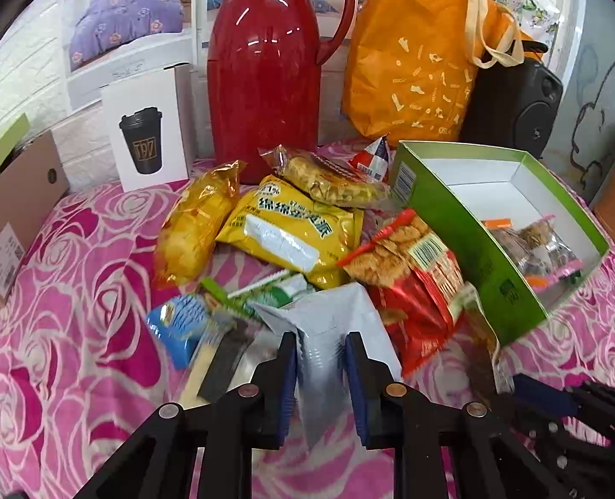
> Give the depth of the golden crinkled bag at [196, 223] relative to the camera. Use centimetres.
It's 17.6 centimetres away.
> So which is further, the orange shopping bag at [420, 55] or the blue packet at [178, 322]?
The orange shopping bag, it's more distant.
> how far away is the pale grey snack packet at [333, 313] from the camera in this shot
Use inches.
Looks like 5.0 inches.
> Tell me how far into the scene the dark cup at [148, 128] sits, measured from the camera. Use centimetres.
Looks like 24.3 centimetres.
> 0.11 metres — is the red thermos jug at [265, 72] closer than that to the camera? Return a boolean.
false
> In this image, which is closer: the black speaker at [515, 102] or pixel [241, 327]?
Pretty sure it's pixel [241, 327].
